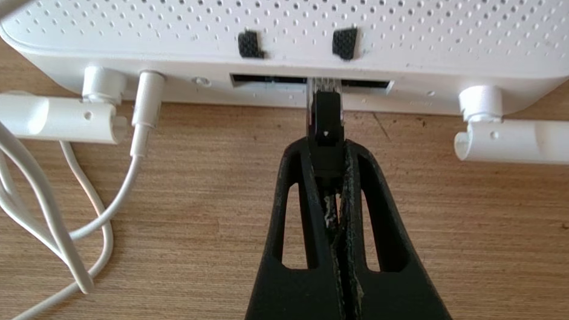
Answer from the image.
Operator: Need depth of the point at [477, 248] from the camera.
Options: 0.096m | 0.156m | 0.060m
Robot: 0.156m
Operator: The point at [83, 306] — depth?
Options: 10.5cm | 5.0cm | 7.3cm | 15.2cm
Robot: 15.2cm
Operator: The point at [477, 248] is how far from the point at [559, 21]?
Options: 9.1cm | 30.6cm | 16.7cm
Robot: 9.1cm
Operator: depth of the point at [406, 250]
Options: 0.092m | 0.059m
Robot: 0.092m
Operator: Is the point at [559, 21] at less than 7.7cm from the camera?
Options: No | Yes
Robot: No
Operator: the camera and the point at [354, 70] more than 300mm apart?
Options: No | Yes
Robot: No
